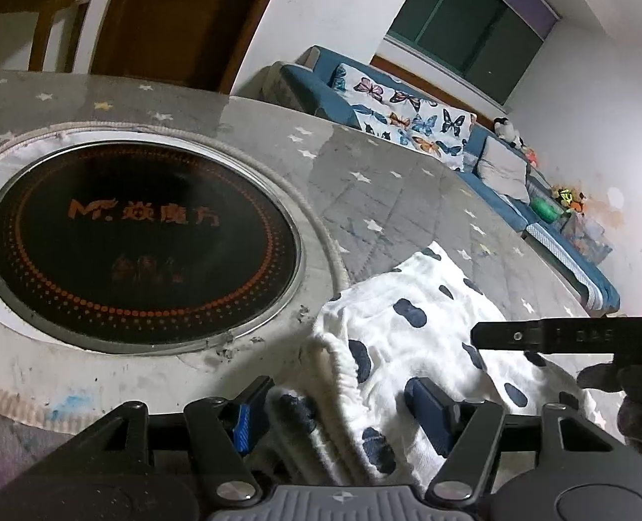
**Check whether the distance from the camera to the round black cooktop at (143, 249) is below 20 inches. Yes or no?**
Yes.

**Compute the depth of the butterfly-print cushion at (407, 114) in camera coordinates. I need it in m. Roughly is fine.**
2.22 metres from the camera.

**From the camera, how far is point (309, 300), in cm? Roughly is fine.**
About 24 centimetres.

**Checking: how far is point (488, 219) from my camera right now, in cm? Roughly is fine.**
Somewhere near 59 centimetres.

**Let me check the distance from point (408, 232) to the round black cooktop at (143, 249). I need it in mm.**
The distance is about 265 millimetres.

